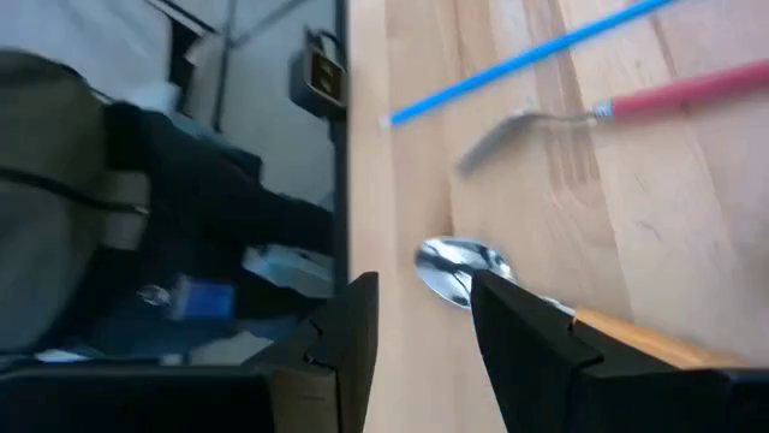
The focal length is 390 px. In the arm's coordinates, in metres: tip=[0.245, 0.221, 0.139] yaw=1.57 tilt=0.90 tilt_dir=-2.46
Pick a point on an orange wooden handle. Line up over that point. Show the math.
Orange wooden handle: at (681, 355)
Where the gripper would land: (562, 310)
Error right in the image ≈ 0.051 m
Error up in the image ≈ -0.022 m
Image right, in the arm's axes = (cos(yaw), sin(yaw)) = (cos(1.57), sin(1.57)) = (0.001, 1.000)
Image up, in the arm's axes = (-sin(yaw), cos(yaw)) = (-1.000, 0.001)
Move = error right × image right + error up × image up = 0.051 × (0.001, 1.000) + (-0.022) × (-1.000, 0.001) = (0.022, 0.051) m
Target = tip + move = (0.245, 0.221) + (0.022, 0.051) = (0.267, 0.272) m
Length of the move = √(0.022² + 0.051²) = 0.056 m
Lined up to begin with (within 0.02 m)? 0.056 ≥ 0.02, so no
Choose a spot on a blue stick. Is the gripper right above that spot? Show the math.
Blue stick: at (535, 54)
Where the gripper would land: (562, 310)
Error right in the image ≈ 0.004 m
Error up in the image ≈ 0.167 m
Image right, in the arm's axes = (cos(yaw), sin(yaw)) = (cos(1.57), sin(1.57)) = (0.001, 1.000)
Image up, in the arm's axes = (-sin(yaw), cos(yaw)) = (-1.000, 0.001)
Move = error right × image right + error up × image up = 0.004 × (0.001, 1.000) + 0.167 × (-1.000, 0.001) = (-0.167, 0.004) m
Target = tip + move = (0.245, 0.221) + (-0.167, 0.004) = (0.078, 0.225) m
Length of the move = √((-0.167)² + 0.004²) = 0.167 m
Lined up (within 0.02 m)? 0.167 ≥ 0.02, so no
